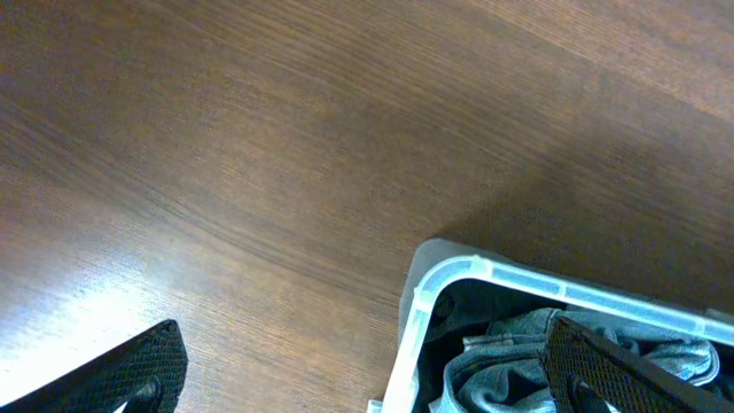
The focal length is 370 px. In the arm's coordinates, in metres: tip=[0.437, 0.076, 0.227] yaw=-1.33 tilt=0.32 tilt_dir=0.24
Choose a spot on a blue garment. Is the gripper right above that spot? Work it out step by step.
Blue garment: at (496, 382)
Going straight down, the gripper lands at: (368, 210)
Gap right in the image ≈ 0.069 m
Gap up in the image ≈ -0.072 m
Image right, in the arm's axes = (cos(yaw), sin(yaw)) = (cos(-1.33), sin(-1.33)) = (0.238, -0.971)
Image up, in the arm's axes = (-sin(yaw), cos(yaw)) = (0.971, 0.238)
Move = gap right * image right + gap up * image up = 0.069 * (0.238, -0.971) + (-0.072) * (0.971, 0.238) = (-0.053, -0.084) m
New position = tip + move = (0.437, 0.076) + (-0.053, -0.084) = (0.384, -0.008) m
Length of the move = sqrt((-0.053)^2 + (-0.084)^2) = 0.099 m
Lined up (within 0.02 m)? 0.099 >= 0.02, so no
